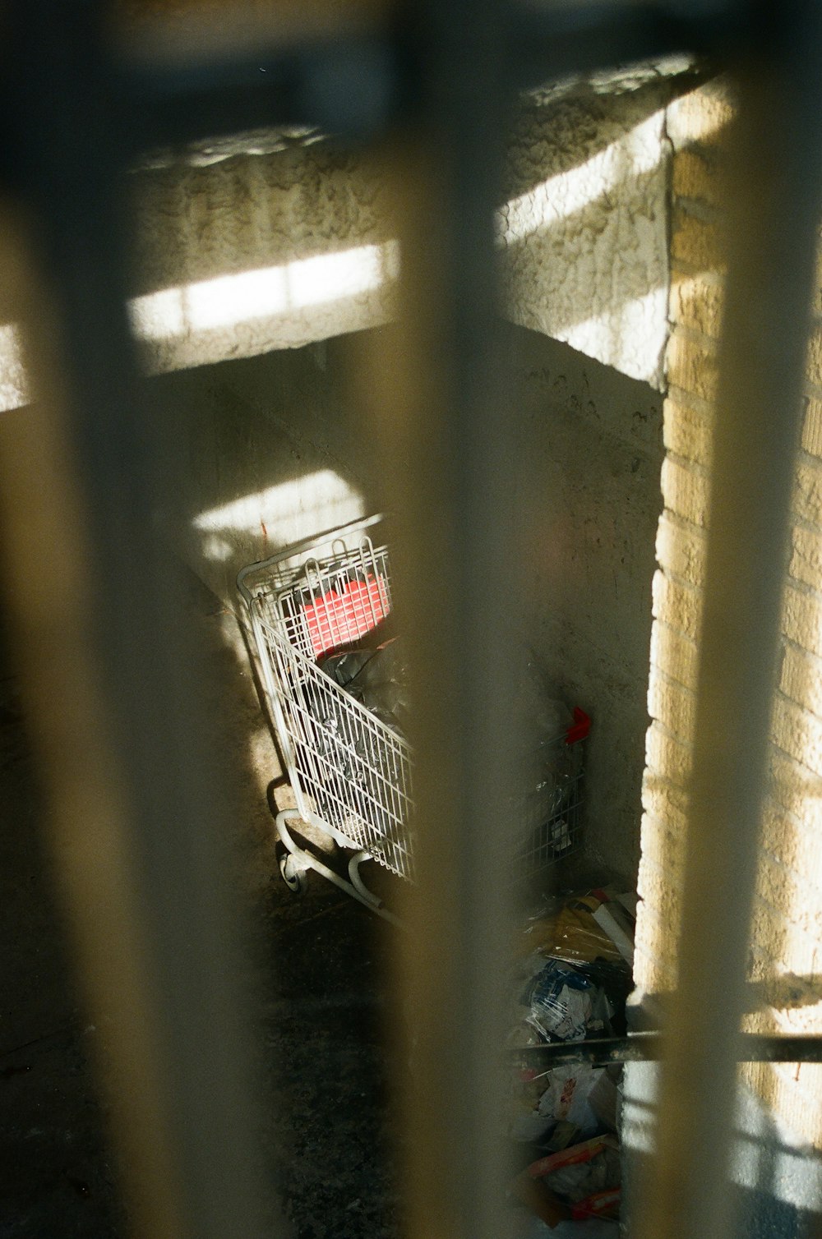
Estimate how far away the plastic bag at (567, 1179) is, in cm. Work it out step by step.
Endpoints: (524, 1183), (620, 1183)
True span ≈ 18.3 cm
Span in the image = 620 − 524 = 96 px
Focal length ≈ 1190 px
Distance = focal length × true span ÷ span in the image = 1190 × 18.3 ÷ 96 = 226.8 cm
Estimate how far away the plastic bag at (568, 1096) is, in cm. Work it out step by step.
Endpoints: (582, 1066), (582, 1135)
True span ≈ 13.6 cm
Span in the image = 1135 − 1066 = 69 px
Distance = focal length × true span ÷ span in the image = 1190 × 13.6 ÷ 69 = 234.6 cm
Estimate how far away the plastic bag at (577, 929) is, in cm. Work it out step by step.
Endpoints: (520, 947), (617, 947)
True span ≈ 21.3 cm
Span in the image = 617 − 520 = 97 px
Distance = focal length × true span ÷ span in the image = 1190 × 21.3 ÷ 97 = 261.3 cm
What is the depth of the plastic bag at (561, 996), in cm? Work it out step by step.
Endpoints: (520, 1004), (610, 1004)
True span ≈ 18.2 cm
Span in the image = 610 − 520 = 90 px
Distance = focal length × true span ÷ span in the image = 1190 × 18.2 ÷ 90 = 240.6 cm
